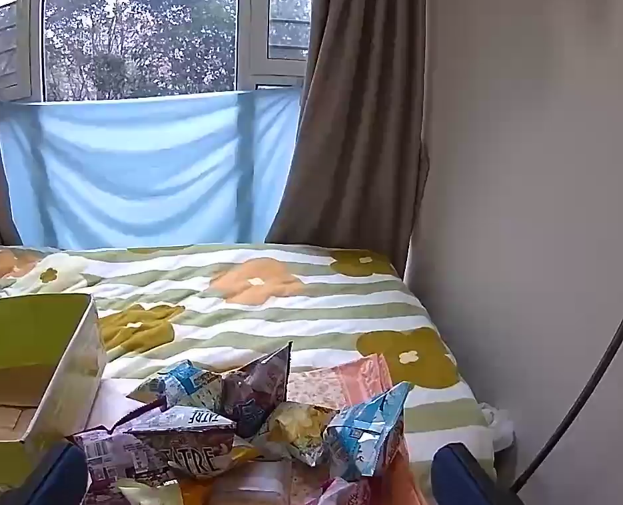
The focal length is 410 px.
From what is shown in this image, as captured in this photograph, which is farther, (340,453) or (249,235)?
(249,235)

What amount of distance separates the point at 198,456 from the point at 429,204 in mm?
1414

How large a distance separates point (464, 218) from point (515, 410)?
65.3 cm

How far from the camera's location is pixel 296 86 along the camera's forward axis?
172.2cm

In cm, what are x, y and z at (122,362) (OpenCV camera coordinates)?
(-45.0, 25.3, 87.6)

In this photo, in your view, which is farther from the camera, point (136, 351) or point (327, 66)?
point (327, 66)

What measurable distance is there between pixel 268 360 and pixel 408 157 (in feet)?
4.458

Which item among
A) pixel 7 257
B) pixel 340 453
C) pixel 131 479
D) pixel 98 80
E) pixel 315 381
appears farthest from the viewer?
pixel 98 80

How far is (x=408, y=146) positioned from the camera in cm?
165.0

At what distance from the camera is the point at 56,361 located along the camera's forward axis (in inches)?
22.87

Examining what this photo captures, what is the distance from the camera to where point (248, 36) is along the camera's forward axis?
1.611 meters

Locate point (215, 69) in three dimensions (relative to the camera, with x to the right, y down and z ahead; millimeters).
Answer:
(-389, -827, 1648)

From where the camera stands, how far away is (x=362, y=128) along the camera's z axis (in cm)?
163.5

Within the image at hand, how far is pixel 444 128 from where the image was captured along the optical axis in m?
1.467

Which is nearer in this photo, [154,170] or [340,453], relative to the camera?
[340,453]

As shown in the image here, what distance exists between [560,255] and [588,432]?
0.407 meters

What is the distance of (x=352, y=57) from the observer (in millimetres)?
1509

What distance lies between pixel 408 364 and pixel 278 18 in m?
1.517

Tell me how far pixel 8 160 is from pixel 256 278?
4.210 ft

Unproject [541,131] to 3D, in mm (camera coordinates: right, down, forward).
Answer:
(604, -343, 922)

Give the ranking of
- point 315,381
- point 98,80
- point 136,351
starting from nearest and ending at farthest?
point 315,381, point 136,351, point 98,80

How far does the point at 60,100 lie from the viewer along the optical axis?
59.36 inches

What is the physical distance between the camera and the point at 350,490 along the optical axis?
38.6 centimetres
